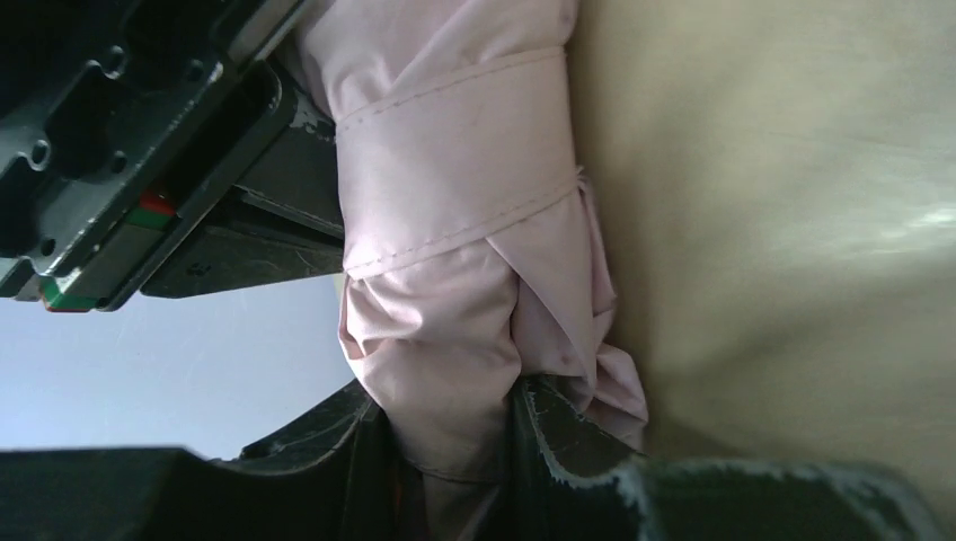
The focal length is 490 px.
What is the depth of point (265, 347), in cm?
64.4
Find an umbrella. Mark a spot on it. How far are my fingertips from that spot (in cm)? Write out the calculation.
Where the fingertips would meet: pixel (460, 353), depth ≈ 14.8 cm
Umbrella: pixel (479, 293), depth ≈ 9.9 cm
Ahead = object depth - fingertip depth = 9.9 - 14.8 = -4.9 cm
Right of the fingertips ≈ 0.6 cm
Down from the fingertips ≈ -2.0 cm
Straight-line distance = √(ahead² + right² + down²) = √((-4.9)² + 0.6² + (-2.0)²) = 5.3 cm
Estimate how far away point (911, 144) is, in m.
0.066
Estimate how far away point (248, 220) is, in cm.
11.2
